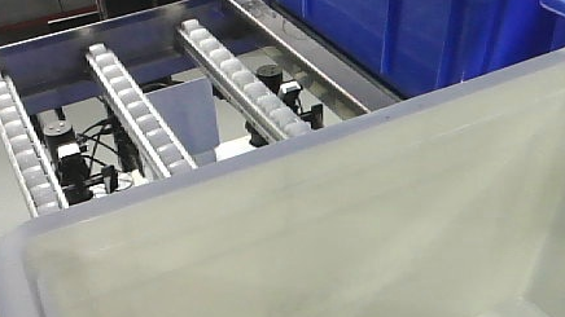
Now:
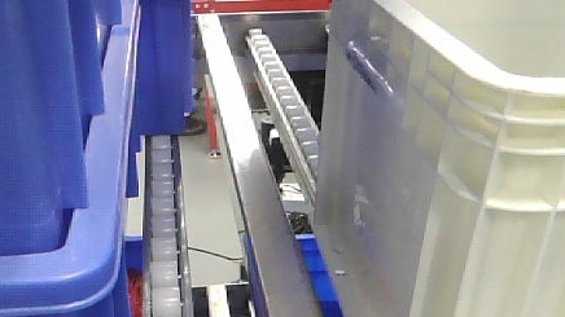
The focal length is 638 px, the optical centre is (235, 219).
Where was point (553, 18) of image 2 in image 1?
[328, 220]
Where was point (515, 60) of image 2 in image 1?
[293, 273]
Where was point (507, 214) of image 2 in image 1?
out of view
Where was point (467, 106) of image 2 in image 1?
out of view
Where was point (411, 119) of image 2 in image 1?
out of view
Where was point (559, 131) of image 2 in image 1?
out of view
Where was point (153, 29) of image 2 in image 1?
out of view
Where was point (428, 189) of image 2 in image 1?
out of view
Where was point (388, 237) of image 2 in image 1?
out of view
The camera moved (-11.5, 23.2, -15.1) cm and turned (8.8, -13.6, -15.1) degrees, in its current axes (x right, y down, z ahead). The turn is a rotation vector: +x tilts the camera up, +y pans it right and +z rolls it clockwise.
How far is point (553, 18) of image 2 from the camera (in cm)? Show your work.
In image 1: (328, 220)
Lens distortion: small
With the camera's turn undone = (328, 220) rotated by (-8.8, 13.6, 15.1) degrees = (475, 369)
Disparity in y = 369 − 18 = 351 px
Pixels from centre = 369 − 219 = 150 px
Depth = (focal length × move down − pixels from centre × move ahead) / disparity = (638 × 23.2 − 150 × (-15.1)) / 351 = (14801.6 − (-2265)) / 351 = 17066.6 / 351 = 48.6 cm
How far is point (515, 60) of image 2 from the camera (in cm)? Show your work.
In image 1: (293, 273)
Lens distortion: small
With the camera's turn undone = (293, 273) rotated by (-8.8, 13.6, 15.1) degrees = (423, 414)
Disparity in y = 414 − 60 = 354 px
Pixels from centre = 414 − 219 = 195 px
Depth = (focal length × move down − pixels from centre × move ahead) / disparity = (638 × 23.2 − 195 × (-15.1)) / 354 = (14801.6 − (-2944.5)) / 354 = 17746.1 / 354 = 50.1 cm
